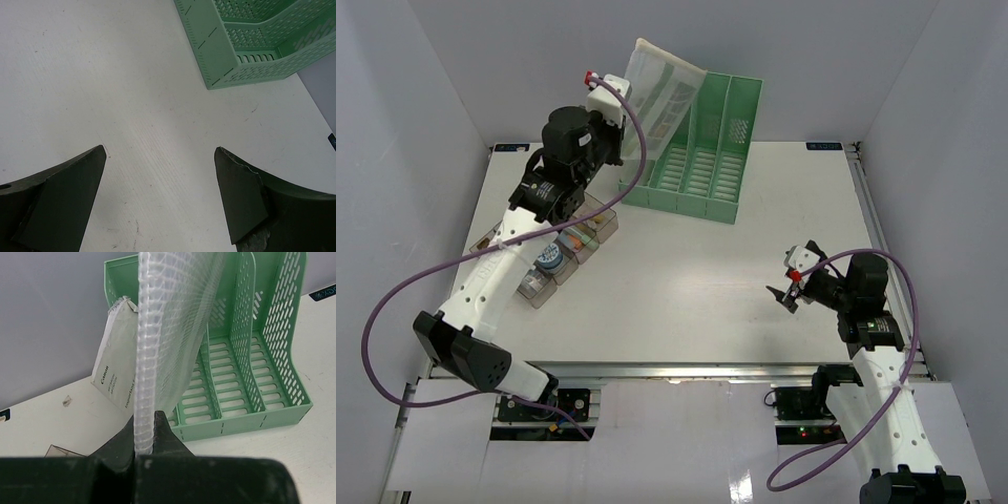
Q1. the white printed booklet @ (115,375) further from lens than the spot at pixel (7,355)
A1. no

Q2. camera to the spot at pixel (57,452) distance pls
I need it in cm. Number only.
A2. 51.5

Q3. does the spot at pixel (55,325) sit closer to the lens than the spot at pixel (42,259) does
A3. no

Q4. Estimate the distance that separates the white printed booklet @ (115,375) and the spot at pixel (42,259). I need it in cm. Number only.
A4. 22.9

